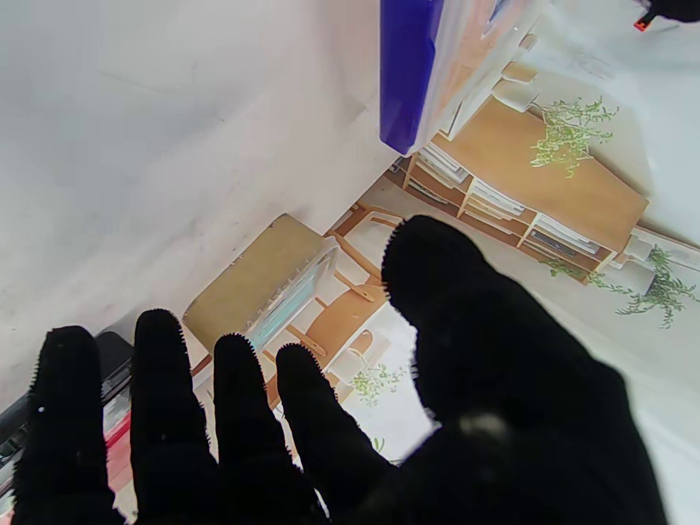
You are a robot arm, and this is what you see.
Prompt: please estimate depth for the tan container at [262, 281]
Response: About 0.347 m.

Prompt: Pixel [307, 286] from pixel [89, 190], distance?
Response: About 0.263 m.

Prompt: camera to pixel [89, 190] distance pls
Response: About 0.159 m.

Prompt: Estimate the distance that separates pixel [385, 223] and pixel [299, 272].
Response: About 0.405 m.

Prompt: Pixel [385, 223] or pixel [299, 272], which one's closer?
Response: Pixel [299, 272].

